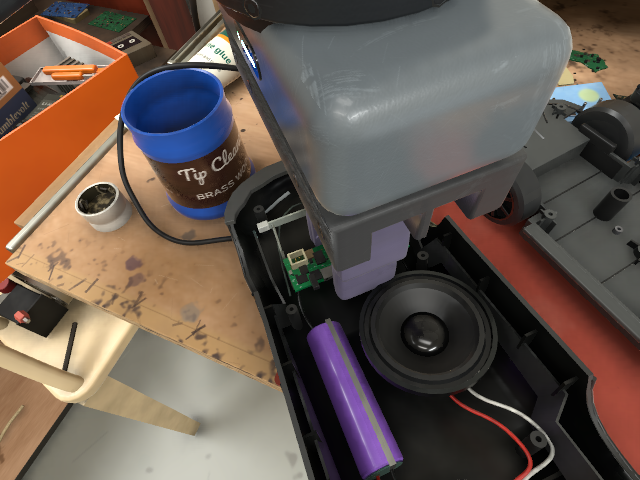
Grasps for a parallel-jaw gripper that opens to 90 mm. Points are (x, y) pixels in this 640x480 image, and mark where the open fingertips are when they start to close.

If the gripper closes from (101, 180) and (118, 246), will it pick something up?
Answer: Yes

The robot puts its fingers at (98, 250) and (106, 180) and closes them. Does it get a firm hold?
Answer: Yes

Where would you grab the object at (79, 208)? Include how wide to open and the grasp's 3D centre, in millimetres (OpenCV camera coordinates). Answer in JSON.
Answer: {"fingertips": [[91, 254], [113, 175]], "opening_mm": 65, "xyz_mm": [-144, -18, 257]}

